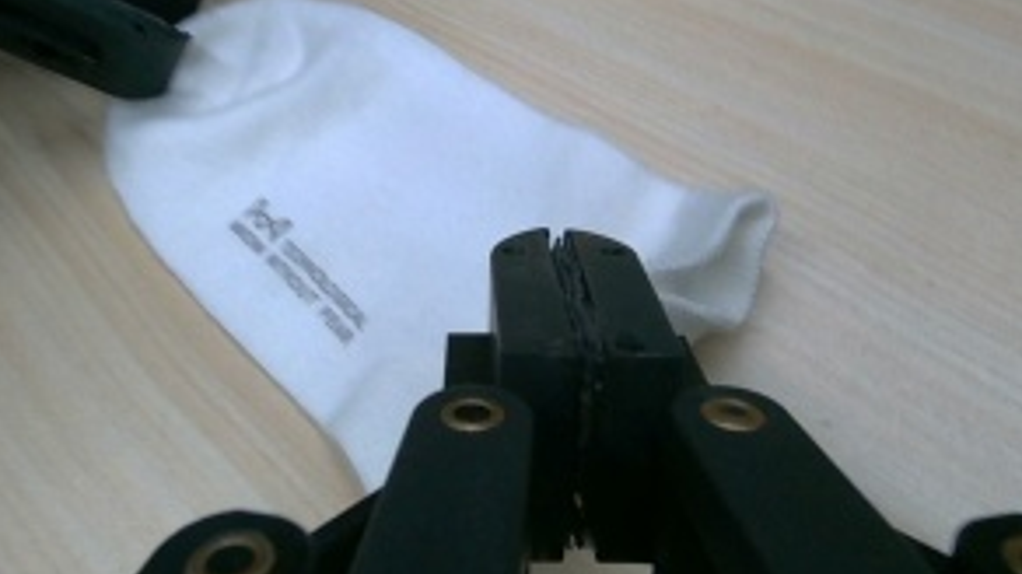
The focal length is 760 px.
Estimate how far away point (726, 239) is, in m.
0.140
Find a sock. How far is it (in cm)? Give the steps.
Position in the image: (414, 208)
Opposite edges: (326, 431), (488, 85)
Size in pixels = sqrt((488 - 326)^2 + (431 - 85)^2) = 382 px
Real size ≈ 8.6 cm
Distance = focal length * real size / size in pixels = 760 * 8.6 / 382 = 17.1 cm
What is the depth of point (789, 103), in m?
0.164
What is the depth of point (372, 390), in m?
0.146
